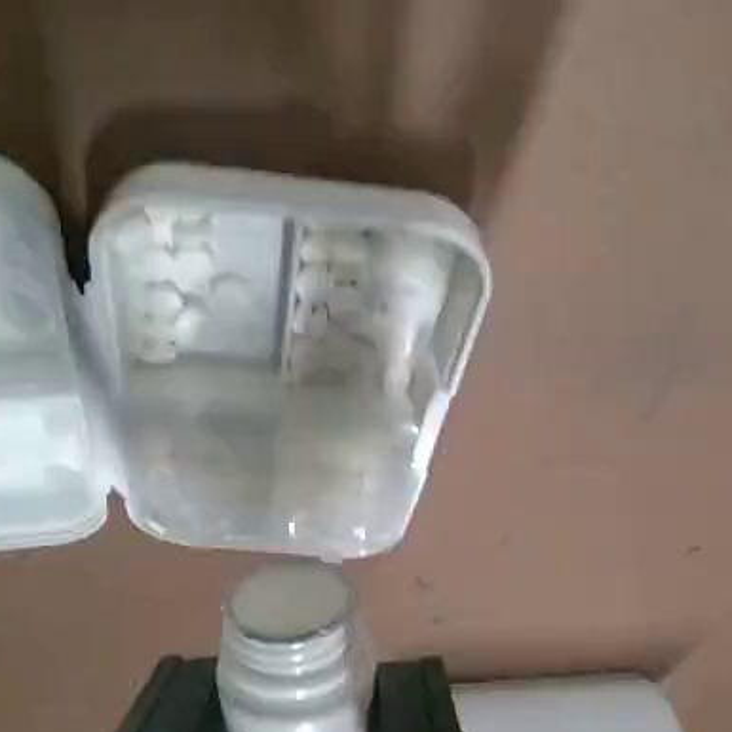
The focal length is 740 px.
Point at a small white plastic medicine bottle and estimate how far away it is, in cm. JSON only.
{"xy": [293, 672], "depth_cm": 12.0}
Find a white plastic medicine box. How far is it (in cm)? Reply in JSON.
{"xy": [255, 360], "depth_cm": 16.0}
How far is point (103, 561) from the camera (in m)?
0.244
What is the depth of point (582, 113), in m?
0.136
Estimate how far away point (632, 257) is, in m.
0.164
